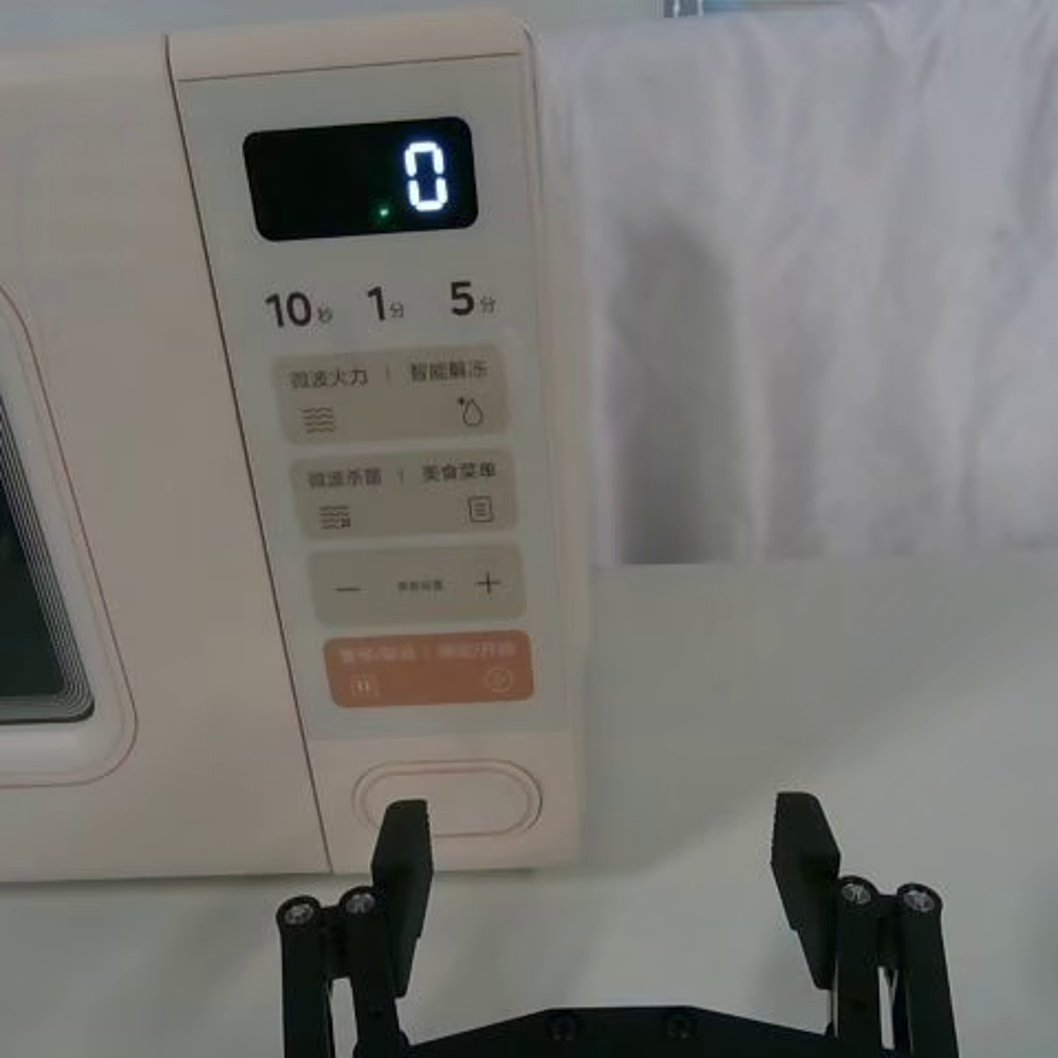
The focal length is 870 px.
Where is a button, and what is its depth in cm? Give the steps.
Location: (444, 799)
Endpoints: (353, 799), (538, 799)
Size in pixels = 538 − 353 = 185 px
Actual size ≈ 5.7 cm
Distance = focal length × actual size ÷ size in pixels = 870 × 5.7 ÷ 185 = 26.8 cm
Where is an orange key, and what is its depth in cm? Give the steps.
Location: (430, 666)
Endpoints: (327, 675), (532, 665)
Size in pixels = √((532 − 327)² + (675 − 665)²) = 205 px
Actual size ≈ 5.9 cm
Distance = focal length × actual size ÷ size in pixels = 870 × 5.9 ÷ 205 = 25.0 cm
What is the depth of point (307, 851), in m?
0.276
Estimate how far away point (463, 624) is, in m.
0.243
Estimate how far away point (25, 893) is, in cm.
29.5
